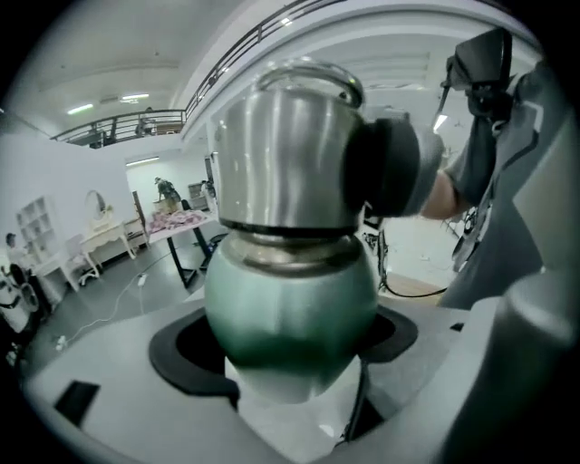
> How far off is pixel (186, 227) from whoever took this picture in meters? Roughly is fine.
Approx. 1.3 metres.
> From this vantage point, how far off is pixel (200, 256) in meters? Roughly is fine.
Approx. 2.1 metres.
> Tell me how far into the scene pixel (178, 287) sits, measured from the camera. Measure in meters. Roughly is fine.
Approx. 1.4 metres.
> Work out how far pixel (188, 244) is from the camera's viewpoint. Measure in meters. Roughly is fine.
Approx. 2.5 metres.
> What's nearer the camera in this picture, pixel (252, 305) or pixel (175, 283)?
Pixel (252, 305).
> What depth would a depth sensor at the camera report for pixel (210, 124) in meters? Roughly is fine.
Approx. 2.2 metres.
